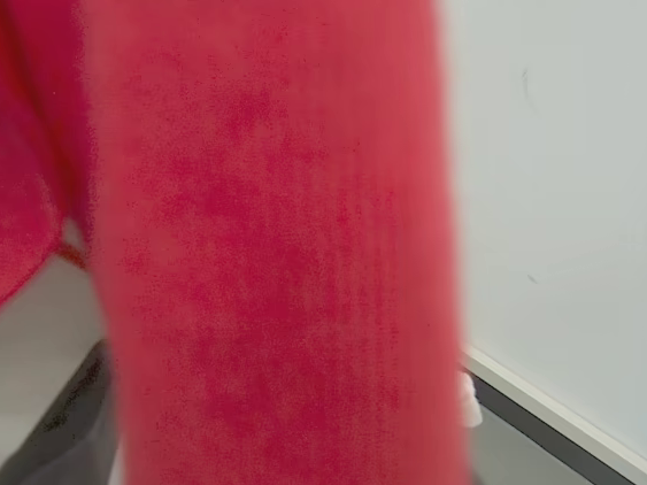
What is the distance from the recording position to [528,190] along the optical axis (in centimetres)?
59.6

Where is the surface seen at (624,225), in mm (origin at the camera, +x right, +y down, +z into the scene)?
(267, -13, 538)

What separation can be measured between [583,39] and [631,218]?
0.16 metres

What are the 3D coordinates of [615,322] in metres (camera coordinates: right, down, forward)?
(0.287, 0.081, 0.582)

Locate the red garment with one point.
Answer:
(272, 320)

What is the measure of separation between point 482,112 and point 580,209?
0.14 meters

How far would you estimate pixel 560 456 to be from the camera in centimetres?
64.4

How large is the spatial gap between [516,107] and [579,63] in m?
0.07

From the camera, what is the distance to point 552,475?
2.047 feet

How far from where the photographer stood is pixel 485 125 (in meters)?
0.60

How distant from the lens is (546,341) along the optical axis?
648 millimetres

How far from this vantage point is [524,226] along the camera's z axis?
0.61 metres

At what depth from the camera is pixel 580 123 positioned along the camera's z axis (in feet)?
1.75

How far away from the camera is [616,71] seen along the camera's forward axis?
0.49 metres
